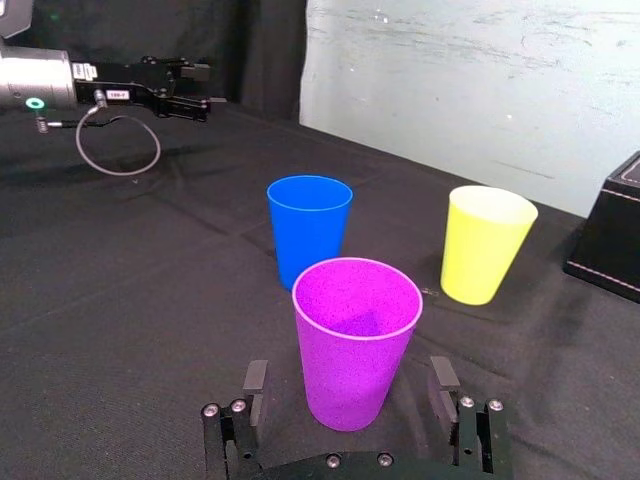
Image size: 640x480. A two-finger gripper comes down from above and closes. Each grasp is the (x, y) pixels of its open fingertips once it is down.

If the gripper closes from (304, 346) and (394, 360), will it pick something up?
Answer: No

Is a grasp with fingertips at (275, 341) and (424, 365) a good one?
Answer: Yes

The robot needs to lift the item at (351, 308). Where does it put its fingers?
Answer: [[272, 325], [432, 349]]

